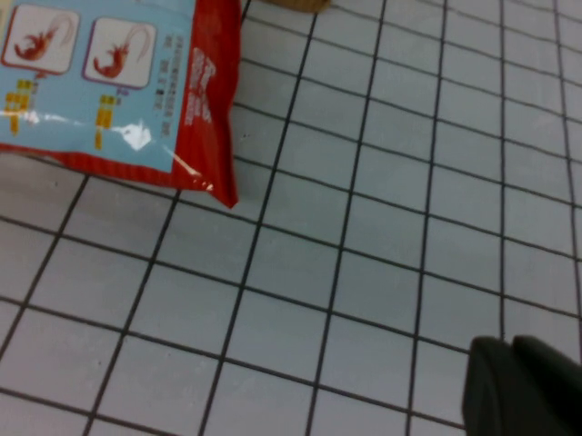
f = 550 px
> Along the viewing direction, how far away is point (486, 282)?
Depth: 31.6 centimeters.
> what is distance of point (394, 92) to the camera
Somewhere near 37.4 centimeters.
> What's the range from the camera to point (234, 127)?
That's 33.1 centimeters.
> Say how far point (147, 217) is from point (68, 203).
Somewhere around 4.0 centimeters.
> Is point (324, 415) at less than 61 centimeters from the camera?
yes
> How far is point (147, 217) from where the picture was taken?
Depth: 29.2 centimeters.
